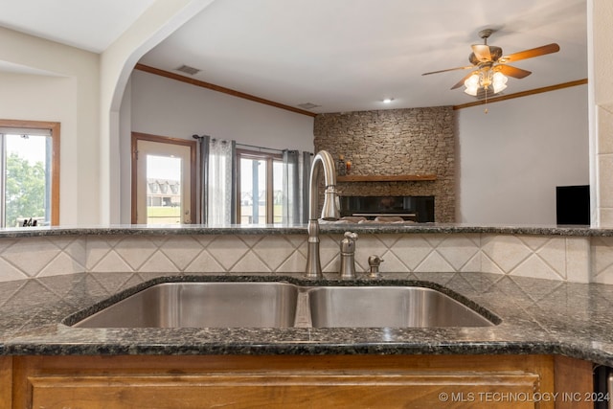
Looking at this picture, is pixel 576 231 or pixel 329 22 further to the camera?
pixel 329 22

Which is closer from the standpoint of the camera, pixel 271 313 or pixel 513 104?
pixel 271 313

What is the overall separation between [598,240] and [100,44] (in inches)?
170

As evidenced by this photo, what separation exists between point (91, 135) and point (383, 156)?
4.55 meters

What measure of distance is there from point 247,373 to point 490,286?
0.82m

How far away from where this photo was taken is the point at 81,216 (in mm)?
3809

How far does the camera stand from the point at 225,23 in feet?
10.8

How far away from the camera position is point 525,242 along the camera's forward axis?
1.27 metres

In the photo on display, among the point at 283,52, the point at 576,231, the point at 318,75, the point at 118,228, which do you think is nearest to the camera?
the point at 576,231

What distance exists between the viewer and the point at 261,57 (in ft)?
13.4

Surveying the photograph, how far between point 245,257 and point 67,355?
73 centimetres

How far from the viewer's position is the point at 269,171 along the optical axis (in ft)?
19.6

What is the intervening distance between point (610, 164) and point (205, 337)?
4.25ft

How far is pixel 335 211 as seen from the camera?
1.16 metres

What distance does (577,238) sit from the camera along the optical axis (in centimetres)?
116

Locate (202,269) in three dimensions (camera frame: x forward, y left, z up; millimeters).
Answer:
(1363, 394, -247)

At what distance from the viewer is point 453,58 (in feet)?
13.6

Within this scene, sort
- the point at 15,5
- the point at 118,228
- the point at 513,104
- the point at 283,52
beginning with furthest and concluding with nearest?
the point at 513,104
the point at 283,52
the point at 15,5
the point at 118,228

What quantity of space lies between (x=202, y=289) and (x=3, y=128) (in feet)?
12.8

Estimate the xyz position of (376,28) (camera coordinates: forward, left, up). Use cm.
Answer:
(341, -67, 167)

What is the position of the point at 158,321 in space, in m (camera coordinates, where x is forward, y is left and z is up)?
(1.23, 0.51, -0.40)

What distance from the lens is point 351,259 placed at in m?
1.28

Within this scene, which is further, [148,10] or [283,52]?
[283,52]
